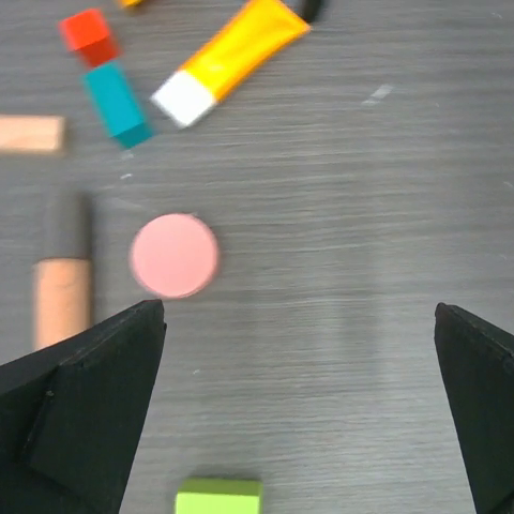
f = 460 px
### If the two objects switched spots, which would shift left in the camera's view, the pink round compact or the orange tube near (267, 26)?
the orange tube

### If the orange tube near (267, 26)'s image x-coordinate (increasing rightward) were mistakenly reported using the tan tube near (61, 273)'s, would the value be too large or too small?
too small

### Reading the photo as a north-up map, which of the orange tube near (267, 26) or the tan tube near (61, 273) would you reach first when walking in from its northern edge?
the orange tube

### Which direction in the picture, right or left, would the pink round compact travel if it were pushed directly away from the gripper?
left

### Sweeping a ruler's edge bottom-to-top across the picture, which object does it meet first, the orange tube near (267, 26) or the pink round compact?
the pink round compact

